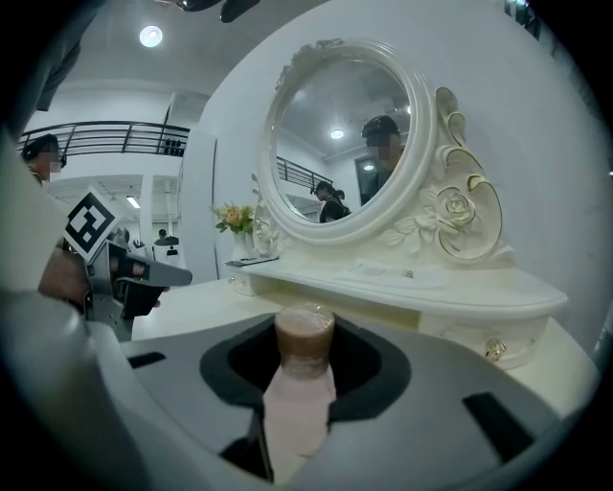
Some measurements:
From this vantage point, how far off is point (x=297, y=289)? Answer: It's roughly 388 mm from the lens.
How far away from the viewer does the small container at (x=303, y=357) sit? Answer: About 75 mm from the camera.
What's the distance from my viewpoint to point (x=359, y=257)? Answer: That's 283 mm.
